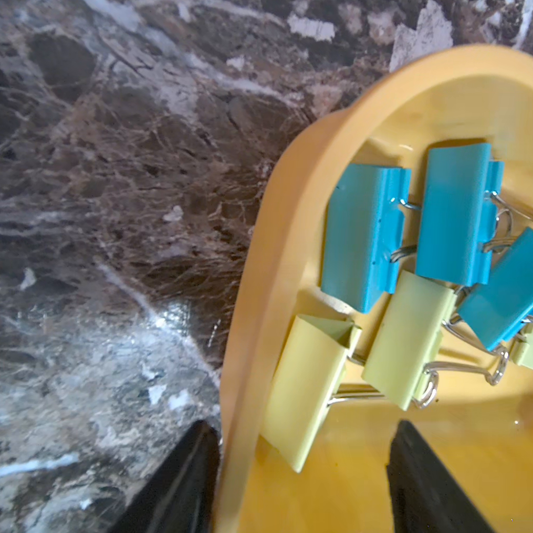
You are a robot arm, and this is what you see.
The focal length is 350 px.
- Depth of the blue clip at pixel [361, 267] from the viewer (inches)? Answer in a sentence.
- Measured from the camera, the blue clip at pixel [361, 267] is 5.1 in away.
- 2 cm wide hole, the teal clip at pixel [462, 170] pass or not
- No.
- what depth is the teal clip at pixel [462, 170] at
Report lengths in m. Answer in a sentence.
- Measured from the camera, the teal clip at pixel [462, 170] is 0.133 m away.
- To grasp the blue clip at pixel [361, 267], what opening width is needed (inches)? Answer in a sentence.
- The breadth of the blue clip at pixel [361, 267] is about 1.2 in.
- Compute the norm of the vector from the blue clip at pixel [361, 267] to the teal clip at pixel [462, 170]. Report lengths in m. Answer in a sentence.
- The distance separating the blue clip at pixel [361, 267] and the teal clip at pixel [462, 170] is roughly 0.052 m.
